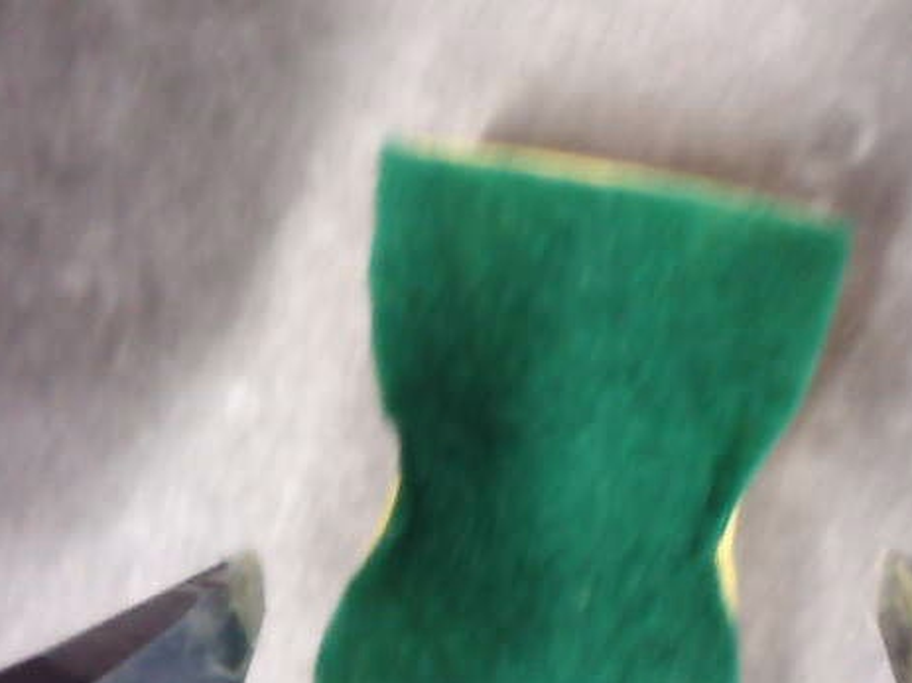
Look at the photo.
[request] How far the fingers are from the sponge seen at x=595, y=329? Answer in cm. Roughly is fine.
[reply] Approximately 4 cm.
